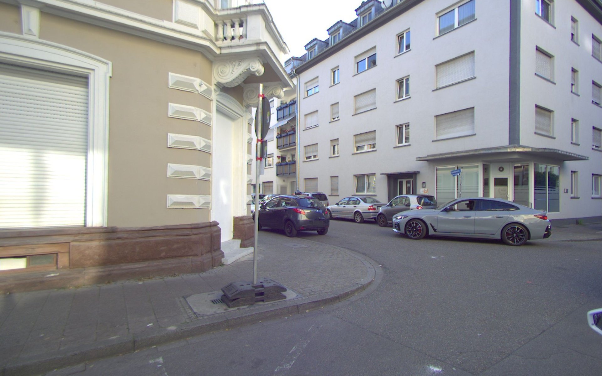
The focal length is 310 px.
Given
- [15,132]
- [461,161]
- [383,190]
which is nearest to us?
[15,132]

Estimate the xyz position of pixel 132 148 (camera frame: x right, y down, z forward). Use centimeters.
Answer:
(-297, -70, 535)

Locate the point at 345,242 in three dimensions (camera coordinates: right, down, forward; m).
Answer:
(1.32, 1.58, 9.73)

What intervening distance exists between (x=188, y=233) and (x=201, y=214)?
54 cm

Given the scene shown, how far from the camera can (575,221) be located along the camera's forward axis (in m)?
17.0

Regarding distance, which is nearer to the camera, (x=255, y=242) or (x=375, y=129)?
(x=255, y=242)

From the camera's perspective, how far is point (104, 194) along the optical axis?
510 centimetres

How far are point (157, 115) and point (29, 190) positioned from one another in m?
2.23

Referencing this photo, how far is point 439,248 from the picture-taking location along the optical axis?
8513mm

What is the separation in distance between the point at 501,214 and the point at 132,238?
1011 centimetres

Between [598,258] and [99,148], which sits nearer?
[99,148]

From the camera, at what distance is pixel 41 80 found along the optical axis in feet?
16.1

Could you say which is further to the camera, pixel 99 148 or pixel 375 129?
pixel 375 129

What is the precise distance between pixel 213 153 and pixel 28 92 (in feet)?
10.7

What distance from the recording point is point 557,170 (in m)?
16.3

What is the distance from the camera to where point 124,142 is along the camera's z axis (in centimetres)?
530

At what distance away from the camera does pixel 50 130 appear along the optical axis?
4.98m

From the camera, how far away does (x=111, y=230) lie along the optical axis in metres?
5.14

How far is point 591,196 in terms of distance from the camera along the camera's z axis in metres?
19.3

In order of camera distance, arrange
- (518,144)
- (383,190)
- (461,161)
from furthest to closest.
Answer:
(383,190)
(461,161)
(518,144)

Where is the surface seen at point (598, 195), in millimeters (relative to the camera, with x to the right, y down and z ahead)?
(19176, 337, 20033)

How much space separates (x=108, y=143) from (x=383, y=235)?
28.1ft

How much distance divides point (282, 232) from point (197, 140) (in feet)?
21.7
